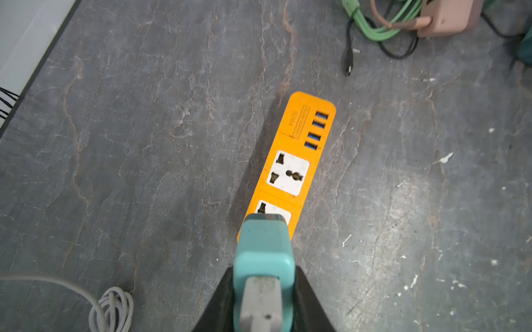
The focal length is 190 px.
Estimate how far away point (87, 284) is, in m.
0.217
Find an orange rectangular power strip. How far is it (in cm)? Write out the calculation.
Pixel: (289, 171)
Edge pixels: (268, 155), (315, 172)
Span in the image = sqrt((315 - 268)^2 + (172 - 155)^2) = 50 px
True span ≈ 4.8 cm
Depth = focal length * true span / span in the image = 190 * 4.8 / 50 = 18.2 cm
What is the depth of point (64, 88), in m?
0.253
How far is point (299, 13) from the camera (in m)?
0.235
